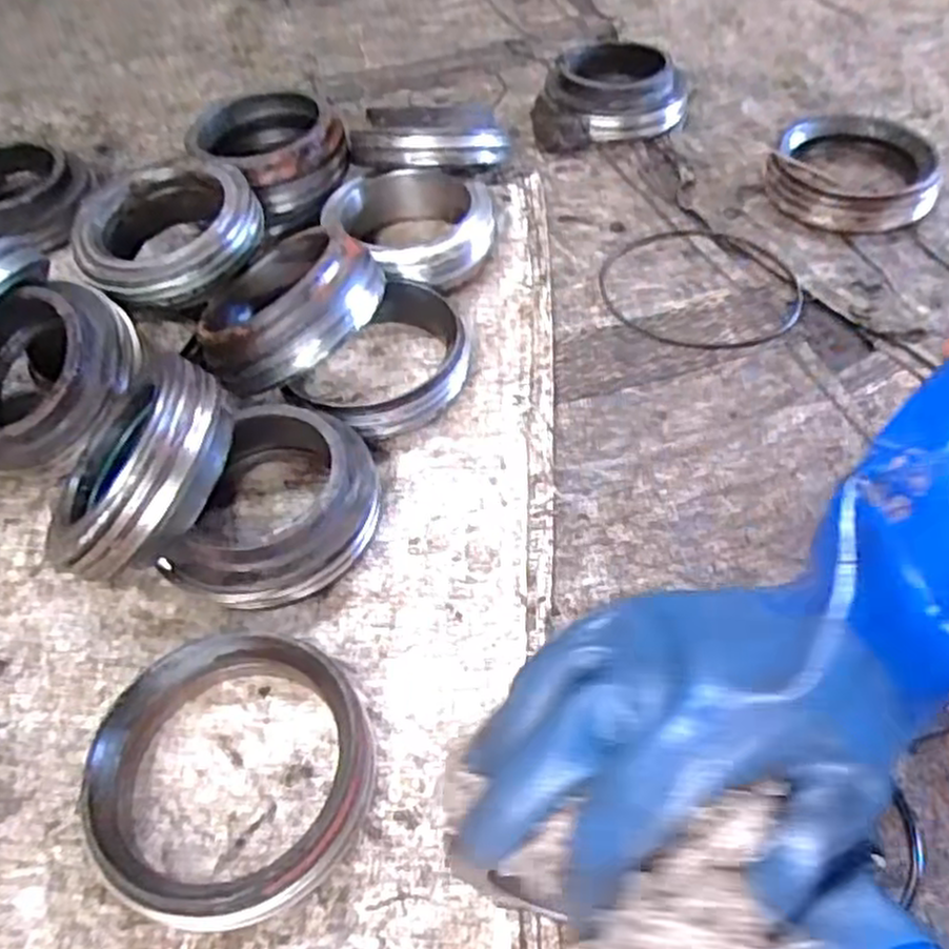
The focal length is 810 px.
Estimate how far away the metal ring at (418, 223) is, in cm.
74.8
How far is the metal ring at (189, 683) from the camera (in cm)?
45.3
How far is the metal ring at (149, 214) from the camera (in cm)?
69.0
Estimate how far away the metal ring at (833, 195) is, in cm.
78.9
